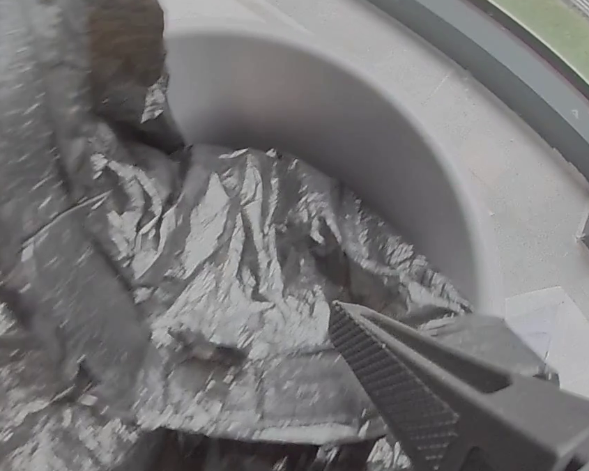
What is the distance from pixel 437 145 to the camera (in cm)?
15.5

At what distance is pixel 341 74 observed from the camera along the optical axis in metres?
0.15

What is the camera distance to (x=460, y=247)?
171 mm

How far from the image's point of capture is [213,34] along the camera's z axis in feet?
0.53

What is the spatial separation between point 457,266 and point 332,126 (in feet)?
0.29

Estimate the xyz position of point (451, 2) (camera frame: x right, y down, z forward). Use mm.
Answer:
(236, -288, 438)

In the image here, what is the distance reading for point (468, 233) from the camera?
16.5cm

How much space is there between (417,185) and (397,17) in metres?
0.41

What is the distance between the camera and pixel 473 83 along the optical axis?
467mm

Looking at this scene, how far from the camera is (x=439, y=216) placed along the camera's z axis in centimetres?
17.5

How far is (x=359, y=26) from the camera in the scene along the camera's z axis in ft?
1.51

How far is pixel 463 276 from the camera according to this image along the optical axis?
175 mm

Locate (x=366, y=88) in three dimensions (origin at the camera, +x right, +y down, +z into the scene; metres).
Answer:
(0.034, -0.060, 0.152)

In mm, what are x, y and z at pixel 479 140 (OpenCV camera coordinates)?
(235, -102, 448)
